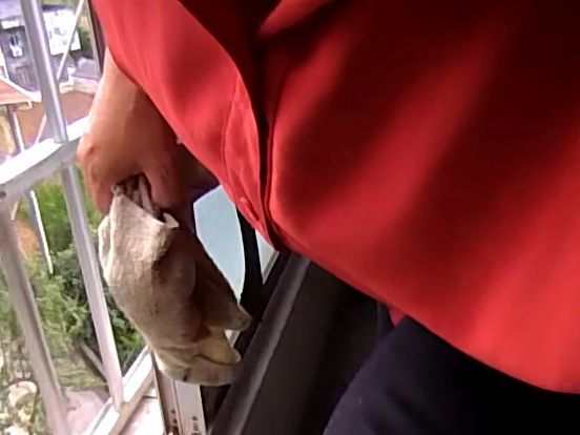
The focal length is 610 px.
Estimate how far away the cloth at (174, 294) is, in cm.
53.3
